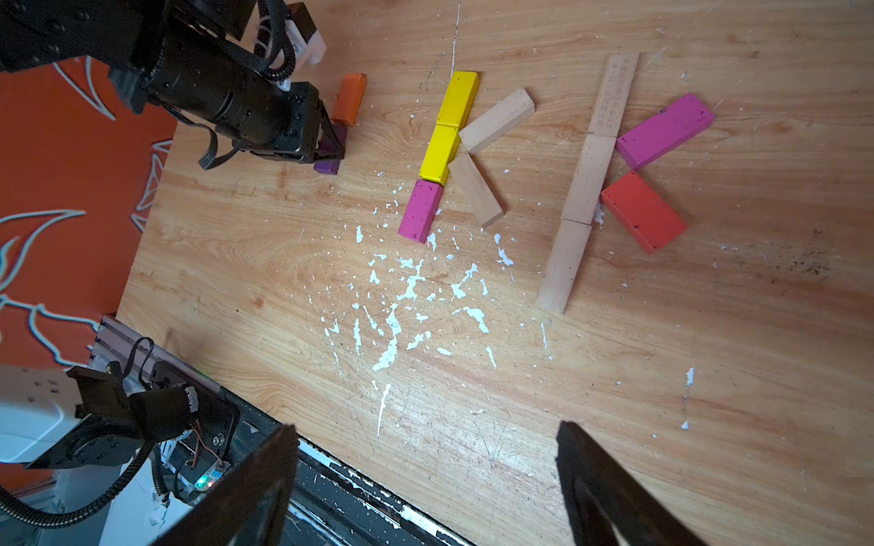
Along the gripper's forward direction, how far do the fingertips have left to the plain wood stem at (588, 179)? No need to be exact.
21 cm
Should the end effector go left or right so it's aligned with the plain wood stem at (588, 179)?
right
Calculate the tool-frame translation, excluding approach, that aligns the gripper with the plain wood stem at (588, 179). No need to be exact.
14 cm right; 3 cm up
